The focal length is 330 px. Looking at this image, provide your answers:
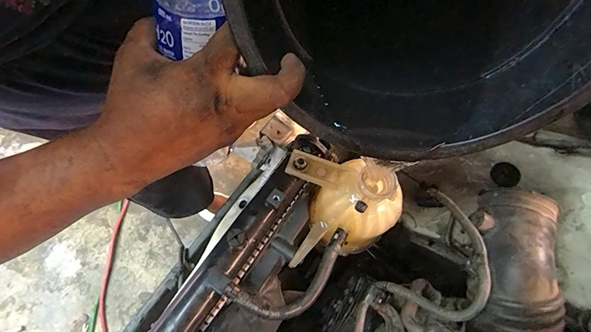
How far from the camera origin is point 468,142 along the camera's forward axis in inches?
11.57

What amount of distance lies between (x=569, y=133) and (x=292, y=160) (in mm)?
590

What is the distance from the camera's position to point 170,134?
0.260 meters

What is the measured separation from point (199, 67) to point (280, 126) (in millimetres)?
244

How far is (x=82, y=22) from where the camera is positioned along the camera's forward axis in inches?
11.07

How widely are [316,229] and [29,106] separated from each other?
0.357m

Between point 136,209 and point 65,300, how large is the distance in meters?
0.367

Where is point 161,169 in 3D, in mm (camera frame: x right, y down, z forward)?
(-114, 3, 278)

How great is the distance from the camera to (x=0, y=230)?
248 mm

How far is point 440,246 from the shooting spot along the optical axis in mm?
651

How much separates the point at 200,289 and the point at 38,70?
26.6cm

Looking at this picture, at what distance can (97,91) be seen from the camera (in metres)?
0.357

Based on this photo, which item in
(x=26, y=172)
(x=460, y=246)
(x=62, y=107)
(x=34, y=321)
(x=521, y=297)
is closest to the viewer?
(x=26, y=172)

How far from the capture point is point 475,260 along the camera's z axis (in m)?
0.345

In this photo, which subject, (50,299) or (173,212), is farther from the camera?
(50,299)

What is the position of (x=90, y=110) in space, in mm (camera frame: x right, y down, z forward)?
(-248, -67, 393)

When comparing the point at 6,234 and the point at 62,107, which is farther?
the point at 62,107

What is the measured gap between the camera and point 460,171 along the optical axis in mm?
680

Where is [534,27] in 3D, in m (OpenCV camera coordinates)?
(0.217, -0.126, 0.296)

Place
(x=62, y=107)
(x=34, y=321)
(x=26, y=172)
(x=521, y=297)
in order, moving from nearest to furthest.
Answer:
(x=26, y=172), (x=521, y=297), (x=62, y=107), (x=34, y=321)

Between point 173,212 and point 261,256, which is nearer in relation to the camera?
point 261,256

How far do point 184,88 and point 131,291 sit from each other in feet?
3.714

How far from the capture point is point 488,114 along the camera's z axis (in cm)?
29.7
